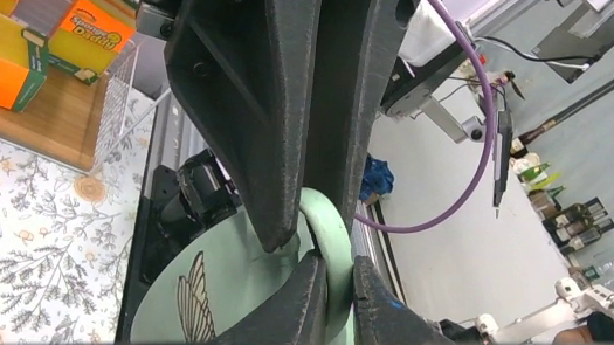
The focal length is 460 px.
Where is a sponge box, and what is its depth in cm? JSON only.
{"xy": [14, 53], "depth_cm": 48.7}
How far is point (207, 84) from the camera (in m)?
0.16
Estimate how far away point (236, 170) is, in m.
0.14
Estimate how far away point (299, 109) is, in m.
0.13
